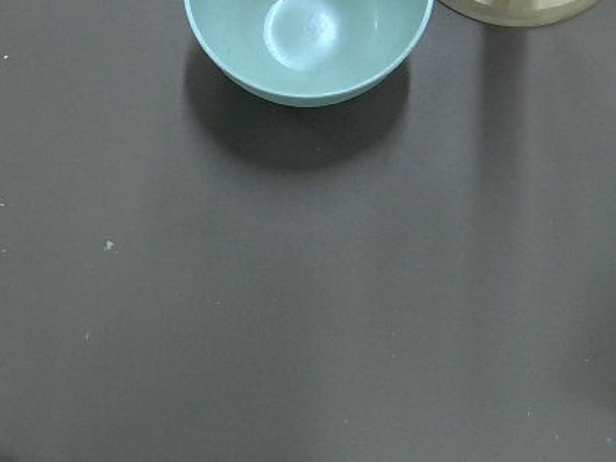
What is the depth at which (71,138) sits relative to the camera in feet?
1.31

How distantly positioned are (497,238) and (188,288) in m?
0.18

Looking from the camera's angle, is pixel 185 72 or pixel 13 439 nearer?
pixel 13 439

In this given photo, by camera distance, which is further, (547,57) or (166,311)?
(547,57)

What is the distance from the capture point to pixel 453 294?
1.261ft

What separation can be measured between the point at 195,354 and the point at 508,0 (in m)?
0.28

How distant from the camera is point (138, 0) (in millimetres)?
418

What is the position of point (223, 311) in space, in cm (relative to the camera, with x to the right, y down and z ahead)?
(-4.8, 4.5, 38.2)

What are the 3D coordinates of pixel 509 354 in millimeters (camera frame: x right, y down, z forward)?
(110, 68, 378)

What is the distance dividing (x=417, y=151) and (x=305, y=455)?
0.18 meters

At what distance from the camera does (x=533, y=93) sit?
0.41 meters

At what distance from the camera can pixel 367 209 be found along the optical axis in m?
0.39

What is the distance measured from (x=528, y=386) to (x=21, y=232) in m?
0.30

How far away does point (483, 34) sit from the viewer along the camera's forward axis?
0.41 m

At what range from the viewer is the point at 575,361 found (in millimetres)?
378

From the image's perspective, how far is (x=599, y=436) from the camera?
37.0 centimetres

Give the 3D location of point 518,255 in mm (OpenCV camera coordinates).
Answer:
(119, 14, 389)

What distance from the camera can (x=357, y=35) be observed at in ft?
1.32

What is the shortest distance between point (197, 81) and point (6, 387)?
0.21 meters

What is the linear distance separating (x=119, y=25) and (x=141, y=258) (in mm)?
148

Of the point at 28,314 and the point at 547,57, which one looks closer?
the point at 28,314
